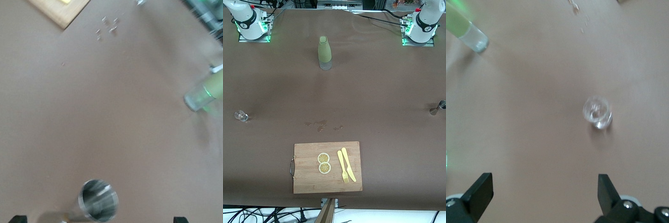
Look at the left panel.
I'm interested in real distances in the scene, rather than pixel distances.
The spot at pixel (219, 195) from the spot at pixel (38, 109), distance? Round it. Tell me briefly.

Straight line: 53 cm.

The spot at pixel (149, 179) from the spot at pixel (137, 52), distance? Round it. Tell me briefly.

Straight line: 44 cm.

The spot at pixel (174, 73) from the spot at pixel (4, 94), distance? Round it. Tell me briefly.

Straight line: 67 cm.

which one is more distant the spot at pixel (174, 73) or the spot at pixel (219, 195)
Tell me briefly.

The spot at pixel (174, 73), I'd say.

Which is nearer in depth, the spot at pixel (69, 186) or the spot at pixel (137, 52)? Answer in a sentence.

The spot at pixel (69, 186) is nearer.

